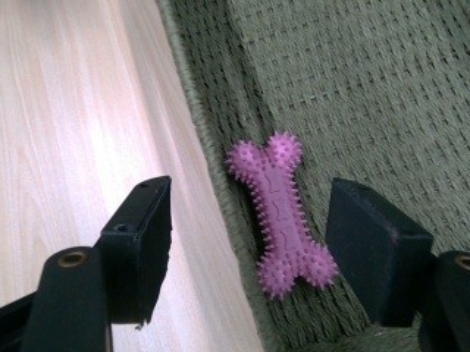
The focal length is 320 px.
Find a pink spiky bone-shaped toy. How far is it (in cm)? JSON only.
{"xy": [295, 257], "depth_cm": 22.1}
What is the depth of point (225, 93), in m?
0.284
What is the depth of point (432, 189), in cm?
25.0
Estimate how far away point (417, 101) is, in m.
0.268
